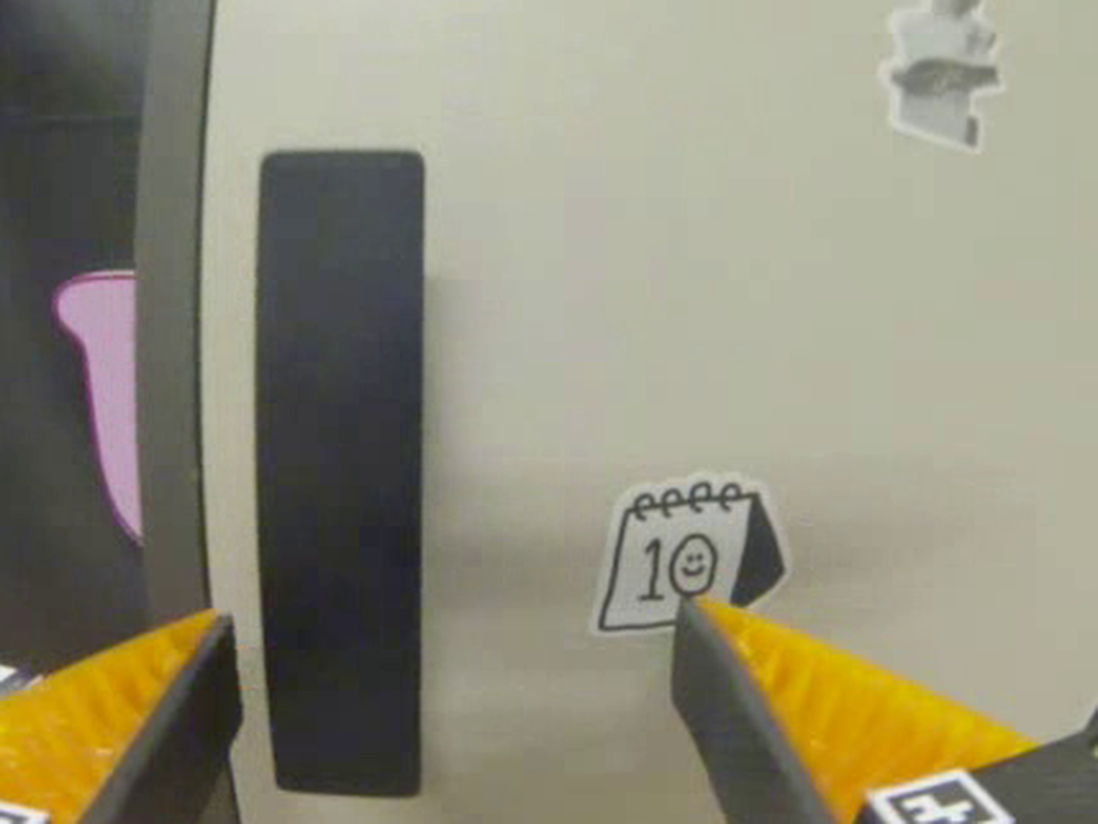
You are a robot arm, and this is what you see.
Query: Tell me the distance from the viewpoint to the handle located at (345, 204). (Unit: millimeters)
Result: 148 millimeters
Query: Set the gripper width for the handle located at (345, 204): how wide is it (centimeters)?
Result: 3.0 centimeters
